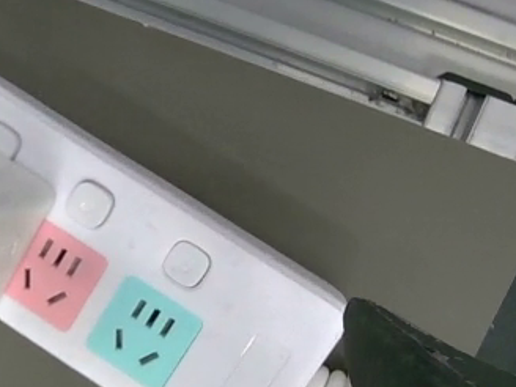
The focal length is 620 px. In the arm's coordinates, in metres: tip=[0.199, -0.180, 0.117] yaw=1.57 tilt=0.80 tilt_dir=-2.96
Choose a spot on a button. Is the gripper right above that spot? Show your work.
Button: at (186, 266)
Going straight down, the gripper lands at: (202, 263)
Offset right in the image ≈ -0.006 m
Offset up in the image ≈ -0.001 m
Image right, in the arm's axes = (cos(yaw), sin(yaw)) = (cos(1.57), sin(1.57)) = (0.001, 1.000)
Image up, in the arm's axes = (-sin(yaw), cos(yaw)) = (-1.000, 0.001)
Move = offset right × image right + offset up × image up = -0.006 × (0.001, 1.000) + (-0.001) × (-1.000, 0.001) = (0.001, -0.006) m
New position = tip + move = (0.199, -0.180) + (0.001, -0.006) = (0.200, -0.186) m
Distance to move = √(0.001² + (-0.006)²) = 0.006 m
Lined up (within 0.02 m)? 0.006 < 0.02, so yes
